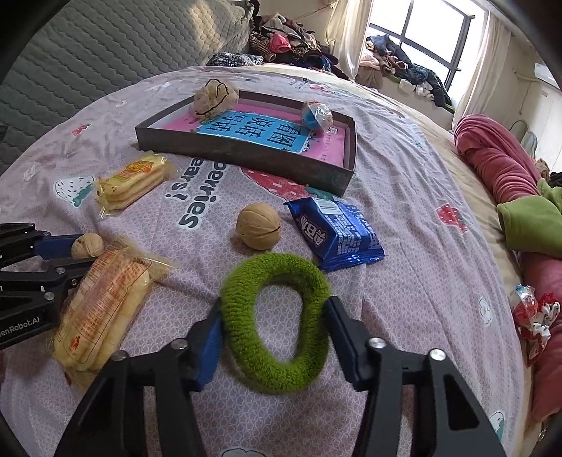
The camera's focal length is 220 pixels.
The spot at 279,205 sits 7.9 inches from the camera.
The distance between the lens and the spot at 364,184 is 9.8 inches.
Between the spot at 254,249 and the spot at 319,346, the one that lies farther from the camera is the spot at 254,249.
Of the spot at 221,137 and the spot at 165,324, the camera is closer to the spot at 165,324.
